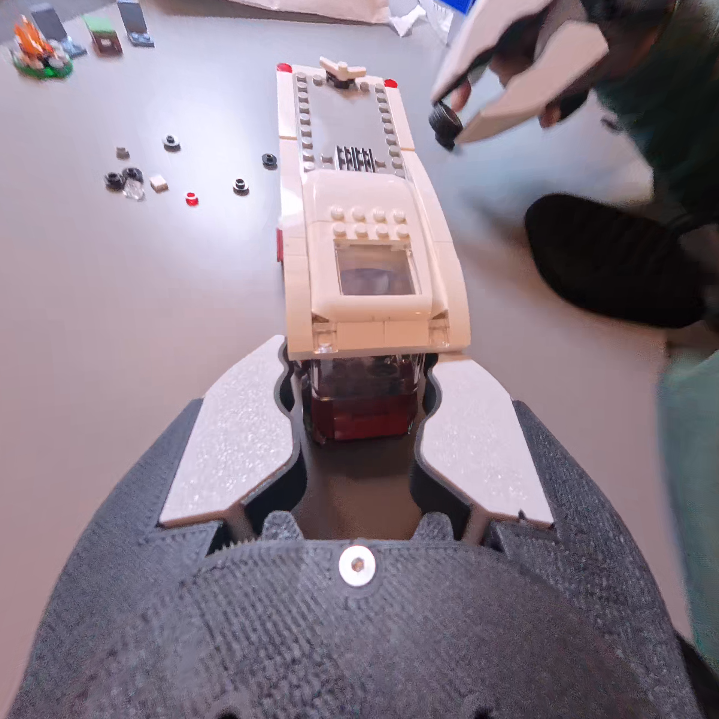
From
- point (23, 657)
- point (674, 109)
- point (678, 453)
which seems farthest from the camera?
point (674, 109)

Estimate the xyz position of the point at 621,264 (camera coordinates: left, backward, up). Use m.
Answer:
(-0.232, -0.267, 0.084)

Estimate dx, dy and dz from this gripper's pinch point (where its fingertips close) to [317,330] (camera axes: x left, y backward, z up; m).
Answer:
(0.013, 0.045, 0.001)

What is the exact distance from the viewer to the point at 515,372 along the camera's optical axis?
216 mm

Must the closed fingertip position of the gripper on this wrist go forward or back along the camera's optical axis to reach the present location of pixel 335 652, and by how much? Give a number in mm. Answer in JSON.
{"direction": "back", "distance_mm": 103}

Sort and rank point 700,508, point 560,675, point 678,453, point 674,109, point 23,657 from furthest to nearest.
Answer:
point 674,109 → point 678,453 → point 700,508 → point 23,657 → point 560,675

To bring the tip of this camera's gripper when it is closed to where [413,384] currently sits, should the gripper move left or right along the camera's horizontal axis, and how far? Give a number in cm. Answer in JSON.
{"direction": "right", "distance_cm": 2.3}

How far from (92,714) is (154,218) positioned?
0.728ft

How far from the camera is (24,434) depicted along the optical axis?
0.131 metres

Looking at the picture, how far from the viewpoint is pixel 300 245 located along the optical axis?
106 mm

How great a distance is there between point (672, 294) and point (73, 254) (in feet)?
1.472

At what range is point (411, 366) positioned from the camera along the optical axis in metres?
0.126

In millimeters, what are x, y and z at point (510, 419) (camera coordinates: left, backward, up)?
(-42, -84, -17)

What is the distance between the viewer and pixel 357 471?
0.162 m

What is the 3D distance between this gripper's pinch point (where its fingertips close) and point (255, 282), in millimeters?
88

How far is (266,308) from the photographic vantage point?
0.606 ft

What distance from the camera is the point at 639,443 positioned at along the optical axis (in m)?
0.220

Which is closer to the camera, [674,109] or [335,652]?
[335,652]

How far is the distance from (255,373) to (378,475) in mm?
97

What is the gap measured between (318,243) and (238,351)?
0.092 meters

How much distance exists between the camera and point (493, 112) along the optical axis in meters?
0.199

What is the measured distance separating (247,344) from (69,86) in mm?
232

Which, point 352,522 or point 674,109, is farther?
point 674,109

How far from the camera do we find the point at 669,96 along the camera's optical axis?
250mm

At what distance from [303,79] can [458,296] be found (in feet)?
0.444

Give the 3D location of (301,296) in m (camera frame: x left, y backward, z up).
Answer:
(0.019, -0.100, 0.021)

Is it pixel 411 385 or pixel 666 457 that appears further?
pixel 666 457
